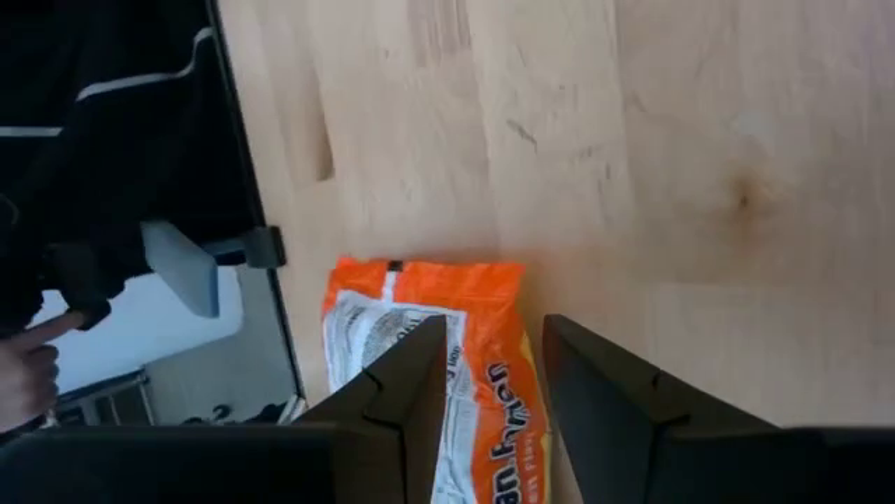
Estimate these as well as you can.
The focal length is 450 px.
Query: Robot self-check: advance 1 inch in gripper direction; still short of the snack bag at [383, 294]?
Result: Yes
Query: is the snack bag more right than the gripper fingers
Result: No
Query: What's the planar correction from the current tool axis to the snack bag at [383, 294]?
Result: Left 1.4 inches, then down 0.8 inches
